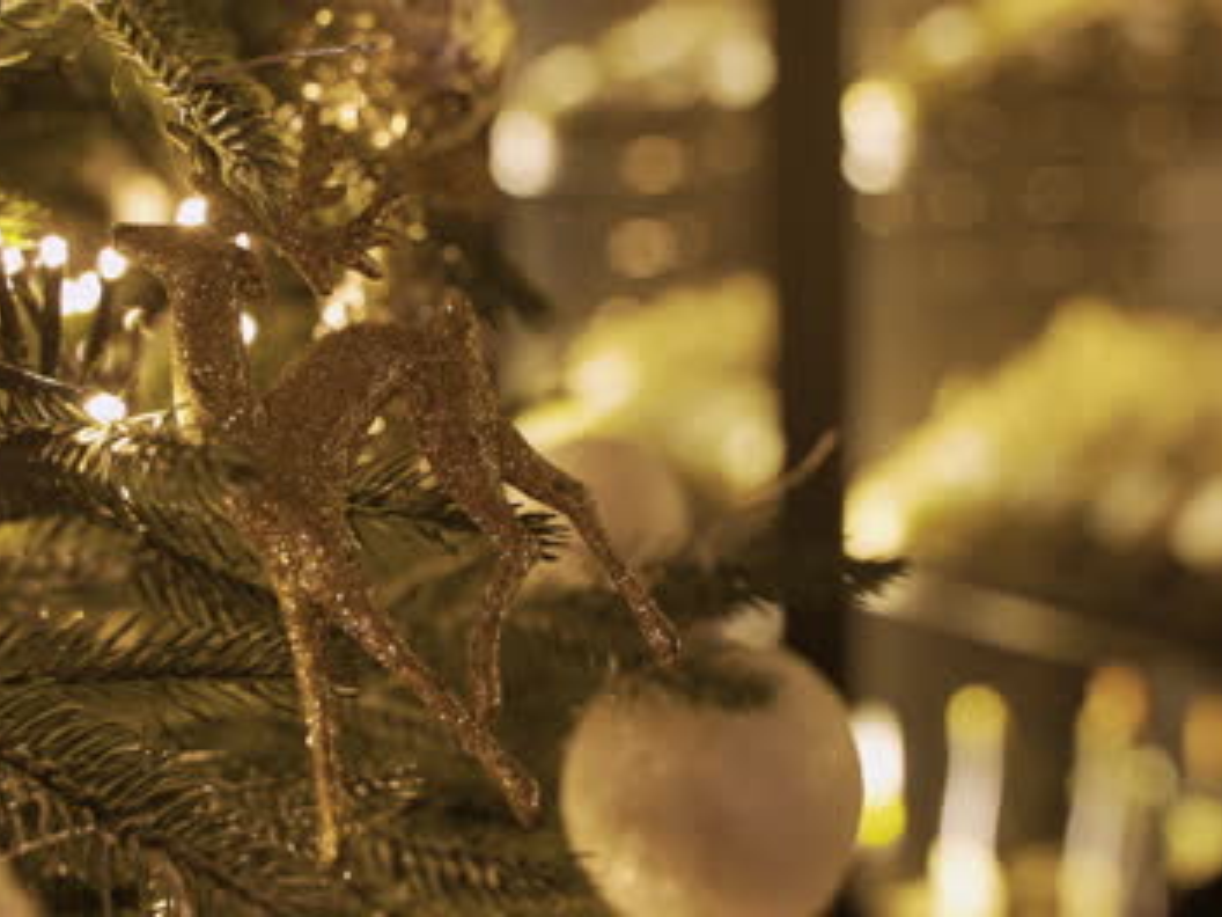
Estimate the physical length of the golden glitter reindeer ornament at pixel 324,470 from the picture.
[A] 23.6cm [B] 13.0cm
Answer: B
